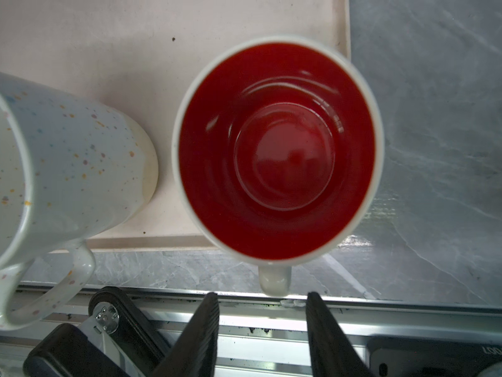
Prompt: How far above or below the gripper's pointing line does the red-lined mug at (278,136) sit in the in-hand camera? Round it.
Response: Move 5 cm up.

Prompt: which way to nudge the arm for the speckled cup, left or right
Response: Left!

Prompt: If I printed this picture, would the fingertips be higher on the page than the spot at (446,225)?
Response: No.

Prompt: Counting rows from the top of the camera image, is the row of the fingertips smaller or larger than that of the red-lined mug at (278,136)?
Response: The row number is larger for the fingertips.

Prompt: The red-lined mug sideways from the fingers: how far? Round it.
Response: Something like 1 cm right.

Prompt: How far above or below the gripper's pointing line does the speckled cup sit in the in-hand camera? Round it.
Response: Looks like 5 cm up.

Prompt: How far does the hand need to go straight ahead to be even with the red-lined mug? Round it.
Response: Still 9 cm.

